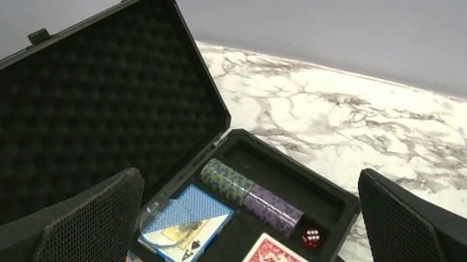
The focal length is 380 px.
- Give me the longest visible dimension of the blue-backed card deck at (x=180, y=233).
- about 9.1 cm
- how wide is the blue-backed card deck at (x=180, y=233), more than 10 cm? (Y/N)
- N
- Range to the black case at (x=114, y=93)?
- about 43.3 cm
